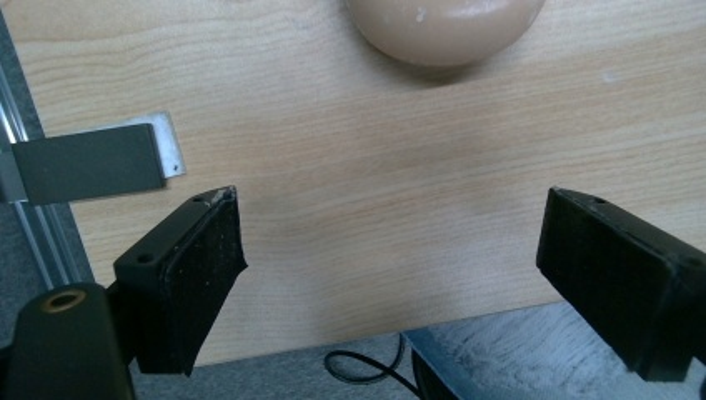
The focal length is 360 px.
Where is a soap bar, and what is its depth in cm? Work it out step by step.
Pixel: (445, 25)
Endpoints: (362, 34), (522, 34)
Size in the image = 522 - 362 = 160 px
Real size: about 4.1 cm
Distance from the camera = focal length * real size / size in the image = 360 * 4.1 / 160 = 9.2 cm
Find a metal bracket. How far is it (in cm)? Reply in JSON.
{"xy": [90, 159], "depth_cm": 11.2}
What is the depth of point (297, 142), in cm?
11.4
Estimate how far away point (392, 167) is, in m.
0.115
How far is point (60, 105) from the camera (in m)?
0.112
